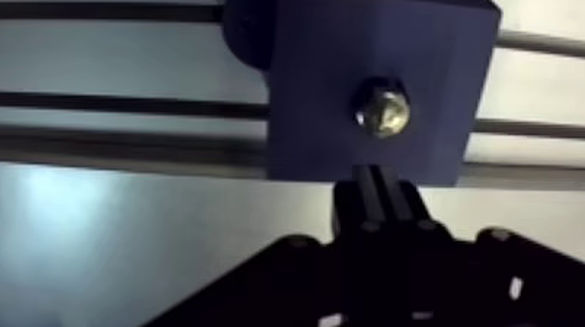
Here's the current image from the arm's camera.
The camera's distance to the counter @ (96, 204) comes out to twenty-nine centimetres.
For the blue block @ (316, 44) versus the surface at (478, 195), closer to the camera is the blue block @ (316, 44).
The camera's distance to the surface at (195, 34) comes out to twenty-five centimetres.
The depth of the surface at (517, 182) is twenty-nine centimetres.
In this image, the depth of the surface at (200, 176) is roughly twenty-eight centimetres.
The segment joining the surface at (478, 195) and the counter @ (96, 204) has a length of twenty-one centimetres.
